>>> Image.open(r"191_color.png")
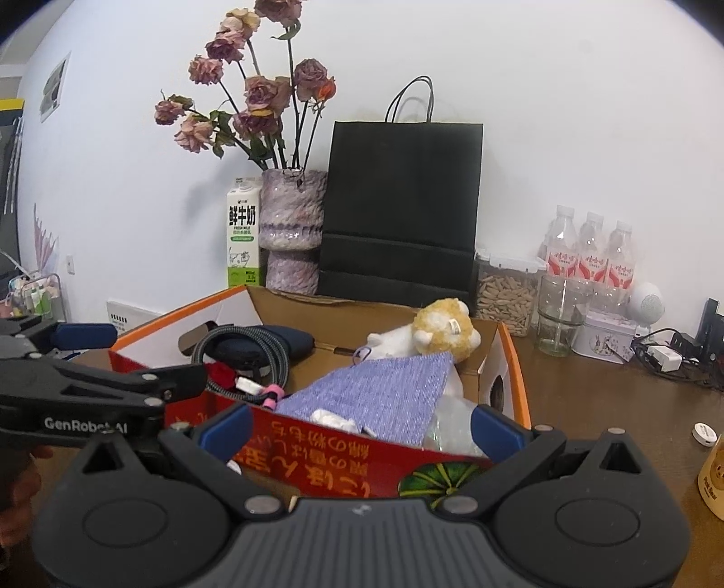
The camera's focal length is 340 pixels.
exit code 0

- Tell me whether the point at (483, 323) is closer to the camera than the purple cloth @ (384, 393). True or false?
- false
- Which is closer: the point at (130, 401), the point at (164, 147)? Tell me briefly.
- I'd say the point at (130, 401).
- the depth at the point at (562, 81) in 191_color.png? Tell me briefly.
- Depth: 16.5 inches.
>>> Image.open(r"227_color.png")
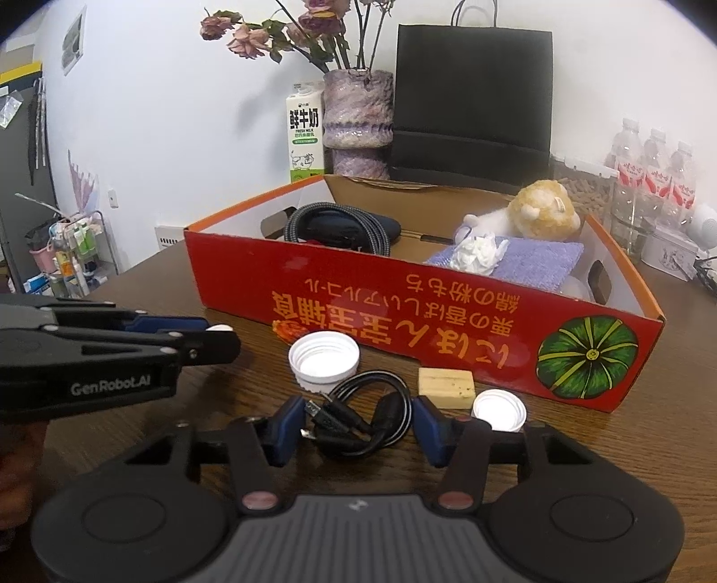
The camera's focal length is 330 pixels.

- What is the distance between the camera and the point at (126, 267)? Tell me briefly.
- Close to 54.8 inches.
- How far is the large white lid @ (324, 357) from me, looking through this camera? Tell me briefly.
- It's about 7.7 inches away.
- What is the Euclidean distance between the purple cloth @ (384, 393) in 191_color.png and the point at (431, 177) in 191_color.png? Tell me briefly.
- approx 14.3 inches
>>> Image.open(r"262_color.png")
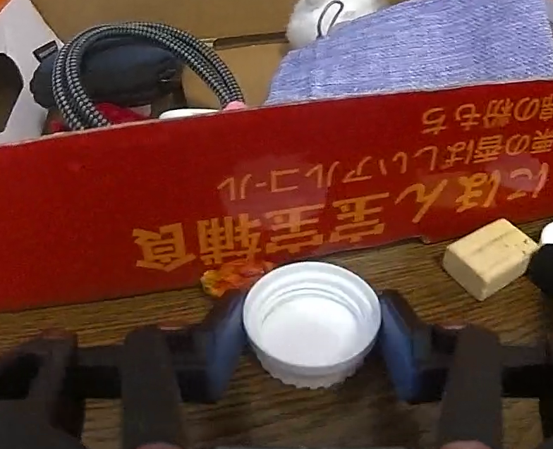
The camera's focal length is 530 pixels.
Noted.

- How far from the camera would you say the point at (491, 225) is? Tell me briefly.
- The point at (491, 225) sits about 7.4 inches away.
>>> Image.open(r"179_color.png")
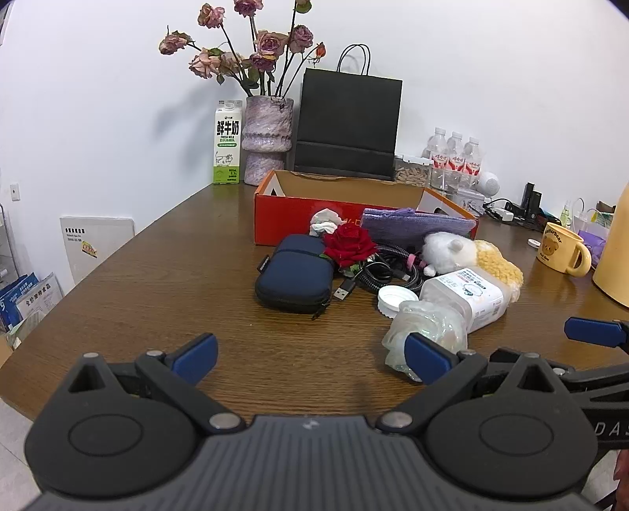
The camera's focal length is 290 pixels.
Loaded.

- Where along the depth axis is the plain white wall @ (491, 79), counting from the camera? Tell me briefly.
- 27.0 inches or so.
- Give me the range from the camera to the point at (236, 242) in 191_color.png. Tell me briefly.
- Roughly 25.0 inches from the viewpoint.
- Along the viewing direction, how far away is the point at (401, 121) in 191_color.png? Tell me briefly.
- The depth is 21.9 inches.
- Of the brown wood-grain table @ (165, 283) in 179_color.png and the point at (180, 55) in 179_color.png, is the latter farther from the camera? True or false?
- true
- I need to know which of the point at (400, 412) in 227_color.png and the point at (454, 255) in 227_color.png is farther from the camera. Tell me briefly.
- the point at (454, 255) in 227_color.png
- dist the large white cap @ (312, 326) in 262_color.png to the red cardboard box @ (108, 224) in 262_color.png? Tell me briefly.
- It comes to 2.7 inches.
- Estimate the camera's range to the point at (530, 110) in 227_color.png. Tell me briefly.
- Its depth is about 14.4 inches.
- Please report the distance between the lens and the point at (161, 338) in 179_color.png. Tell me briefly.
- Approximately 8.7 inches.
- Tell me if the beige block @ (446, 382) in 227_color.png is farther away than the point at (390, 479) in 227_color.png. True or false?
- true
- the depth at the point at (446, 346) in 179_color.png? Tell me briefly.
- The depth is 6.7 inches.
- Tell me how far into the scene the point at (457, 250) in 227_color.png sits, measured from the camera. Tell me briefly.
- 8.4 inches, roughly.
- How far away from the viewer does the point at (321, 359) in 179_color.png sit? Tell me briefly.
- 8.7 inches or so.
